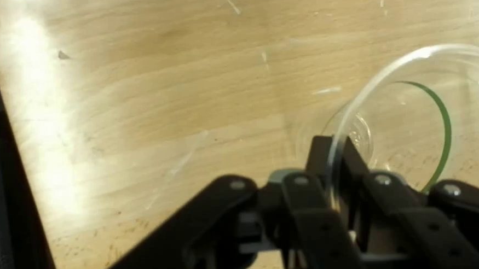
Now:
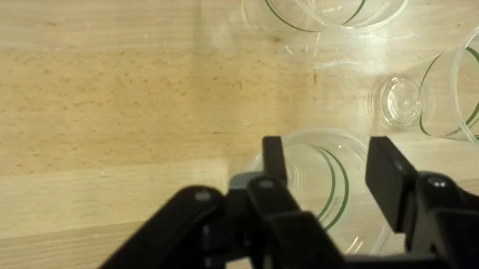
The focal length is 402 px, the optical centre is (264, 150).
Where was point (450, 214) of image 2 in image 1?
on the gripper
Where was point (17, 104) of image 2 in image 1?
hidden
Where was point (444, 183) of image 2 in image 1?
on the gripper
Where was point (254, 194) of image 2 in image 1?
on the gripper
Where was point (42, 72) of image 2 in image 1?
hidden
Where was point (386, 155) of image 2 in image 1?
on the gripper
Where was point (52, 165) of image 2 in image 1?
out of view
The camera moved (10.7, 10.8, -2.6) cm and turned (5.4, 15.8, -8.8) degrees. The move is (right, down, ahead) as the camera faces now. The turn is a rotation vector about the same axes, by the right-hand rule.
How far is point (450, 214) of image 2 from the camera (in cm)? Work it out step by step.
Same point in image 1: it moves with the camera, so can't triangulate
Estimated depth ≈ 10.1 cm
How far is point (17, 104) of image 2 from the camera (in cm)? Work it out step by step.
Same point in image 1: hidden, so can't triangulate
Estimated depth ≈ 27.2 cm
